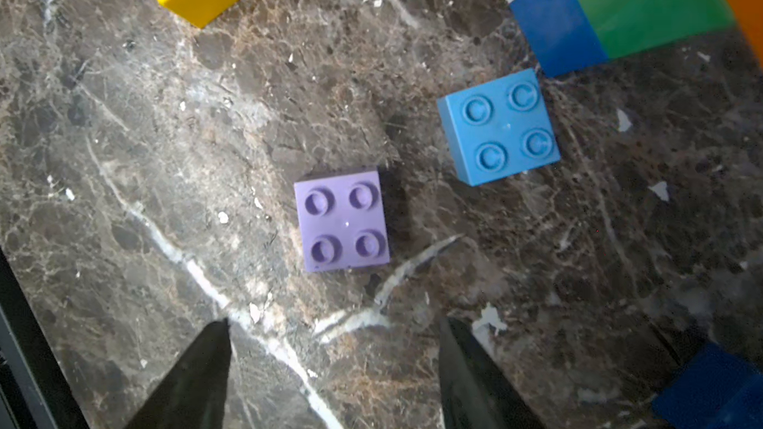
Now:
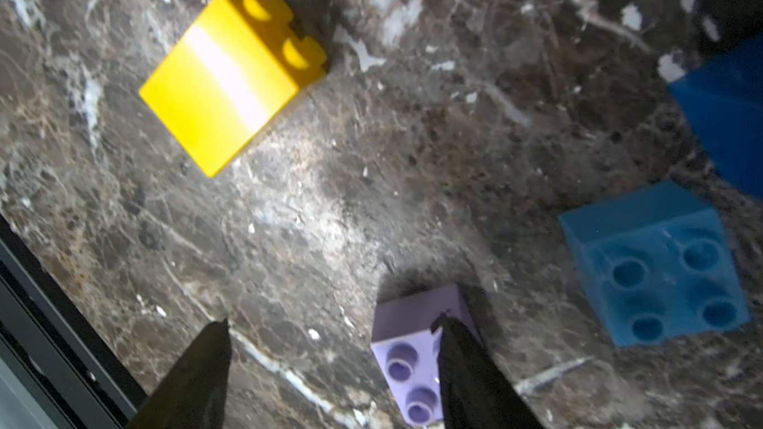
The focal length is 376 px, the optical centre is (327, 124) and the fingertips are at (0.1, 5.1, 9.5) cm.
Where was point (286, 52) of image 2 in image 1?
out of view
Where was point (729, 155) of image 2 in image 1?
[547, 46]
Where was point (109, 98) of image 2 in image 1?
out of view
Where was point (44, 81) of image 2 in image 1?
out of view
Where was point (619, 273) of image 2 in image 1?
[470, 110]
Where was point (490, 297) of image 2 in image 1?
[383, 176]
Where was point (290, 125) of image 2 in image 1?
[234, 13]
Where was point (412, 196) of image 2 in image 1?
[326, 81]
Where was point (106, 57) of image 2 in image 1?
out of view
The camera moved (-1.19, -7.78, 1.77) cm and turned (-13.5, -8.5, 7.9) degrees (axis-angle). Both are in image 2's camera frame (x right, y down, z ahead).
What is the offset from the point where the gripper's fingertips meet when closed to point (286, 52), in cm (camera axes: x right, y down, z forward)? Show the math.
Same point in image 1: out of view, so can't triangulate
Depth by eye ≈ 10.1 cm
Right of the camera = (x − centre x) × depth / focal length = (286 − 327) × 10.1 / 376 = -1.1 cm
Down from the camera = (y − centre y) × depth / focal length = (52 − 124) × 10.1 / 376 = -1.9 cm
Offset = (right, down, depth) − fingertips = (-1.1, -1.9, 10.1) − (0.1, 5.1, 9.5) = (-1.2, -7.0, 0.6) cm
Would the fingertips close on that exact spot? no
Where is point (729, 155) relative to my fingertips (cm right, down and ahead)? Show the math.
Same point in image 1: (547, 46)
Lens distortion: small
With the camera's turn undone = (547, 46) rotated by (13.5, 8.5, -7.9) degrees = (635, -110)
Shift in y = -110 − 155 = -265 px
Pixels from centre = -110 − 124 = -234 px
Depth = (focal length × move down − pixels from centre × move ahead) / shift = (376 × (-7.78) − (-234) × 1.77) / (-265) = (-2925.28 − (-414.18)) / (-265) = -2511.1 / (-265) = 9.5 cm
Right of the camera = (x − centre x) × depth / focal length = (729 − 327) × 9.5 / 376 = 10.2 cm
Down from the camera = (y − centre y) × depth / focal length = (155 − 124) × 9.5 / 376 = 0.8 cm
Offset = (right, down, depth) − fingertips = (10.2, 0.8, 9.5) − (0.1, 5.1, 9.5) = (10.1, -4.3, 0.0) cm
Would the fingertips close on that exact spot? no
